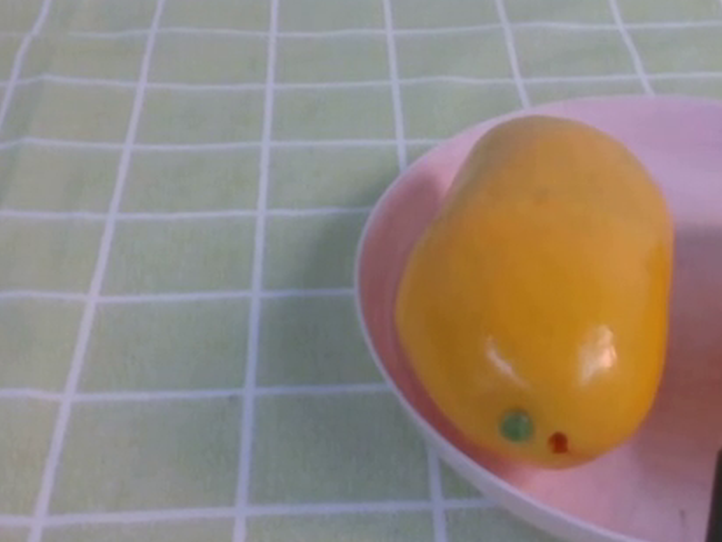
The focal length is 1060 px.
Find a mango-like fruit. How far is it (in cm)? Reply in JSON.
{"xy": [537, 274], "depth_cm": 23.3}
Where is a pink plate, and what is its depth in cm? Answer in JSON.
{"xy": [631, 506], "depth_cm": 25.7}
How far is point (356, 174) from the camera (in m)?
0.36
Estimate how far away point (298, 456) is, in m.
0.27
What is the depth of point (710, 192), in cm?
34.7
